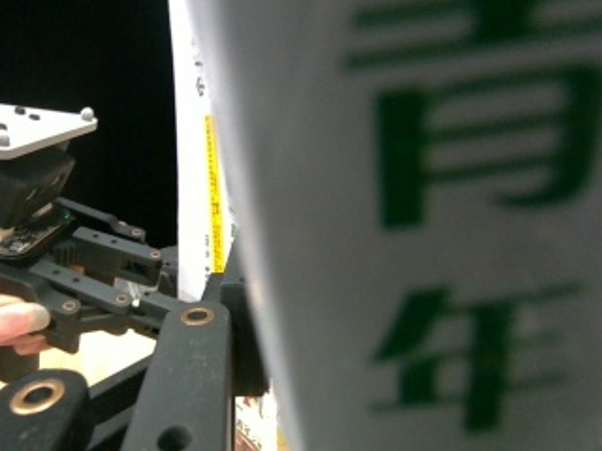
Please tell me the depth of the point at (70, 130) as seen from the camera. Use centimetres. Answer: 19.3 centimetres.
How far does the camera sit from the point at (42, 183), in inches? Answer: 7.3 inches.
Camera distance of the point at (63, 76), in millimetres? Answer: 914 millimetres.
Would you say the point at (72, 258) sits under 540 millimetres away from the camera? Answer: Yep.
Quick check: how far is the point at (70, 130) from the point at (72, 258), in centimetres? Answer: 7.0 centimetres.
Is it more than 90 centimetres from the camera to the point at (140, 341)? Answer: Nope.
